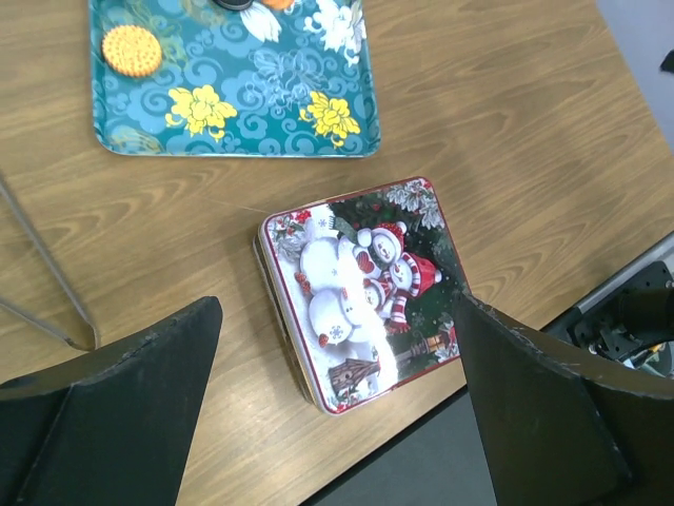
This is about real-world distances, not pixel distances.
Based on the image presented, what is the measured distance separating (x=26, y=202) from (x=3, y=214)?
0.71 inches

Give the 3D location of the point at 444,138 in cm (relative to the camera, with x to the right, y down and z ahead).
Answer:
(12.2, -13.8, 48.1)

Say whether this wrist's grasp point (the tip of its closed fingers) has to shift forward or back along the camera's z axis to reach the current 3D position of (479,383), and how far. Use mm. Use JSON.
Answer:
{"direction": "back", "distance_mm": 27}

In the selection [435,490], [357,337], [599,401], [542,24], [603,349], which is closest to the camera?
[599,401]

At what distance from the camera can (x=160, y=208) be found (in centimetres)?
36.4

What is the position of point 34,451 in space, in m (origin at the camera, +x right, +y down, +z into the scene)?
(-0.045, 0.029, 0.060)

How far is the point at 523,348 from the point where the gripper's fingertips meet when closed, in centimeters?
7.1

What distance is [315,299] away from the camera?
33.6cm

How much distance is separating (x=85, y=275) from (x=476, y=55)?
50.6cm

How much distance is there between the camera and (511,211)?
49.7cm

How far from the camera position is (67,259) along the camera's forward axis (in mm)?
333

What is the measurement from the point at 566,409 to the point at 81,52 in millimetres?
449

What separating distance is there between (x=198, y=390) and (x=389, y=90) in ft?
1.39

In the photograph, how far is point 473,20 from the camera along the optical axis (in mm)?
531

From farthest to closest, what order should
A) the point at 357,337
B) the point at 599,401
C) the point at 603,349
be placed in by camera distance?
the point at 603,349 → the point at 357,337 → the point at 599,401

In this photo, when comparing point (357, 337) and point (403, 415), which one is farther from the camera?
point (403, 415)

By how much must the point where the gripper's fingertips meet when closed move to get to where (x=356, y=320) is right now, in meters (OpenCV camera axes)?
(0.015, 0.036, 0.194)

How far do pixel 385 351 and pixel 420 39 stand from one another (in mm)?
378

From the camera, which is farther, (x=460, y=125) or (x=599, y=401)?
(x=460, y=125)

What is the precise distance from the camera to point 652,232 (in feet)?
1.89

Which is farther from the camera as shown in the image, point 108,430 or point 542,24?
point 542,24

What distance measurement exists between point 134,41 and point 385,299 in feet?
1.05

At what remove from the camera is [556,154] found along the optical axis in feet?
1.77

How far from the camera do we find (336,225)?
0.35 m

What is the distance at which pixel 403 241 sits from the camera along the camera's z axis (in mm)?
370

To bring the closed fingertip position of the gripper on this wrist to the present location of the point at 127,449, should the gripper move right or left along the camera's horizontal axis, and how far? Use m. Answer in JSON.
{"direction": "left", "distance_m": 0.043}

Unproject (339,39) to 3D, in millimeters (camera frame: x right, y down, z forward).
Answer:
(-1, -239, 451)
